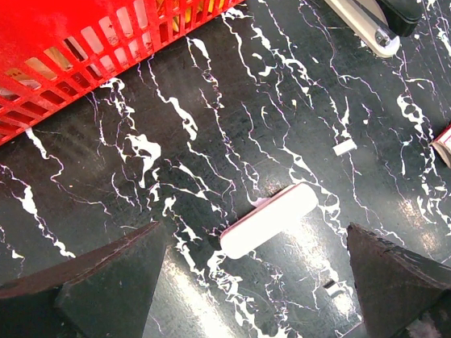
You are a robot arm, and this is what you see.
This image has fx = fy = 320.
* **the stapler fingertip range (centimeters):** 32.3
